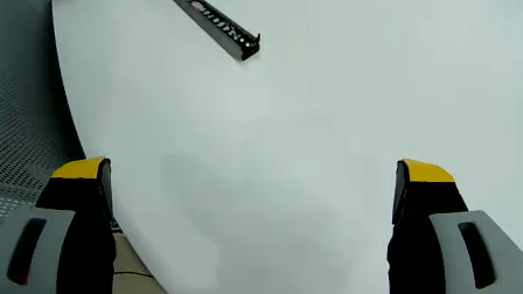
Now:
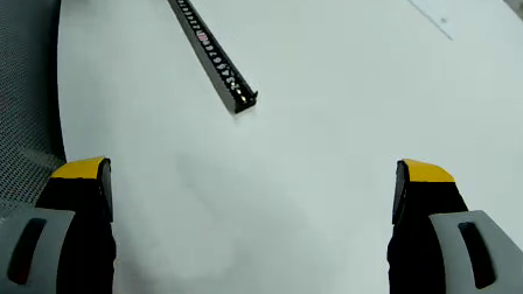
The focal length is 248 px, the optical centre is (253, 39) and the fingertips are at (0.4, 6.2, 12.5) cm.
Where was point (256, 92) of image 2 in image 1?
[258, 37]
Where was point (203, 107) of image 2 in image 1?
[207, 68]
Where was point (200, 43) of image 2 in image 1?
[197, 11]
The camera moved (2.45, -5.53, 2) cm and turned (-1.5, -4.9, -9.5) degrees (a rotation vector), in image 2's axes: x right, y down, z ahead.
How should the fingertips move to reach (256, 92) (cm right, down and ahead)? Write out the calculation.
In image 1: (258, 37)
Lens distortion: small
Corrected for the turn = (258, 37) rotated by (1.5, 4.9, 9.5) degrees = (280, 33)
Disparity in y = 33 − 92 = -59 px
Pixels from centre = 33 − 39 = -6 px
Depth = (focal length × move down − pixels from centre × move ahead) ÷ disparity = (248 × (-5.53) − (-6) × 2) ÷ (-59) = (-1371.44 − (-12)) ÷ (-59) = -1359.44 ÷ (-59) = 23.0 cm
Right of the camera = (x − centre x) × depth ÷ focal length = (256 − 253) × 23.0 ÷ 248 = 0.3 cm
Down from the camera = (y − centre y) × depth ÷ focal length = (92 − 39) × 23.0 ÷ 248 = 4.9 cm
Offset = (right, down, depth) − fingertips = (0.3, 4.9, 23.0) − (0.4, 6.2, 12.5) = (-0.1, -1.3, 10.5) cm
If I closed now, would that point be between the fingertips? no
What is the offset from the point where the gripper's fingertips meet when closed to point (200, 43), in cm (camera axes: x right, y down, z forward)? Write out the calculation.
In image 1: (197, 11)
Lens distortion: small
Corrected for the turn = (197, 11) rotated by (1.5, 4.9, 9.5) degrees = (224, -2)
Disparity in y = -2 − 43 = -45 px
Pixels from centre = -2 − 39 = -41 px
Depth = (focal length × move down − pixels from centre × move ahead) ÷ disparity = (248 × (-5.53) − (-41) × 2) ÷ (-45) = (-1371.44 − (-82)) ÷ (-45) = -1289.44 ÷ (-45) = 28.7 cm
Right of the camera ≈ -6.3 cm
Down from the camera ≈ 0.5 cm
Offset = (right, down, depth) − fingertips = (-6.3, 0.5, 28.7) − (0.4, 6.2, 12.5) = (-6.7, -5.7, 16.2) cm
If I closed now, would that point be between the fingertips? no
